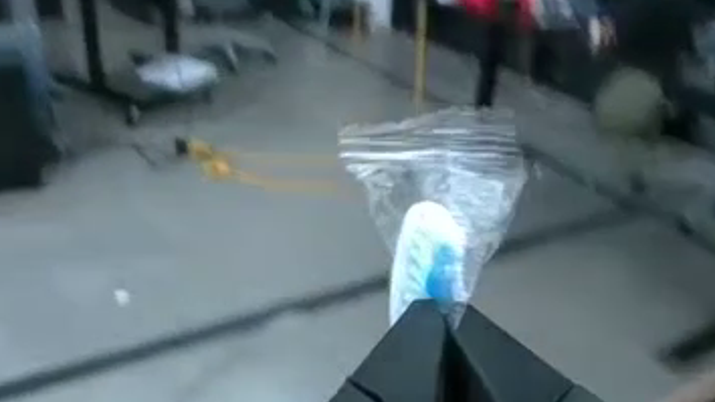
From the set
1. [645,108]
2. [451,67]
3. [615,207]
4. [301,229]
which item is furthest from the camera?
[451,67]

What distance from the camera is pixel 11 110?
2382 millimetres

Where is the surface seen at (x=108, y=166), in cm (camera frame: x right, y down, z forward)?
(-103.6, -14.2, 274.7)

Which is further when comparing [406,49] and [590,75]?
[406,49]

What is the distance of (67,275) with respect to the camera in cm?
204.5

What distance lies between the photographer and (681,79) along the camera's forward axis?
177.7cm

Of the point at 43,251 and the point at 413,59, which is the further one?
the point at 413,59

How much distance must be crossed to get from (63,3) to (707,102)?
3467 mm

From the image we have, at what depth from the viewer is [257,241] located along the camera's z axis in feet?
7.620

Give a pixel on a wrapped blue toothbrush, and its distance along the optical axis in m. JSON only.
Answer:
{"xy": [429, 257], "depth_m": 0.104}

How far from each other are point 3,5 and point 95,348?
5.058ft

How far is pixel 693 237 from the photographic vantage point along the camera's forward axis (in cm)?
259.5

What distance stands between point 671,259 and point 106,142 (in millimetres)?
2411

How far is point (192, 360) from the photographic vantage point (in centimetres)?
175.1

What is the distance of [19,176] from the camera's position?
2496mm

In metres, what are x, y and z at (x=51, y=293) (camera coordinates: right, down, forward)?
(-0.908, 0.277, 1.955)

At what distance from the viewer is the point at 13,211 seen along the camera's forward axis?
7.757 ft

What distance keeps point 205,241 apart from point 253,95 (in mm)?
1547
